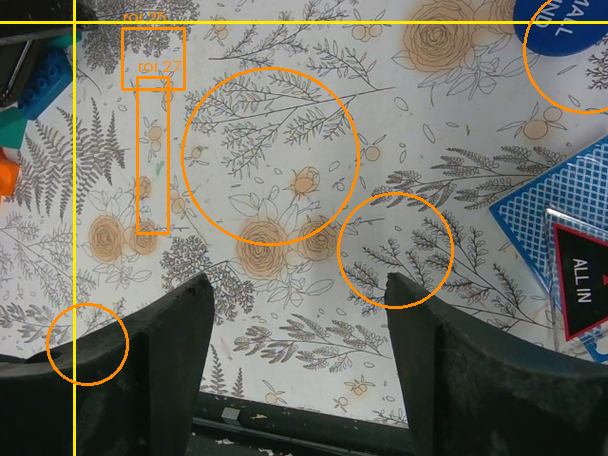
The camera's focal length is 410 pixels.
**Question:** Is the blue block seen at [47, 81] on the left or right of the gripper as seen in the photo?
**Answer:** left

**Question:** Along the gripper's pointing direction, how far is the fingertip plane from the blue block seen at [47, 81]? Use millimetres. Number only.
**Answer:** 241

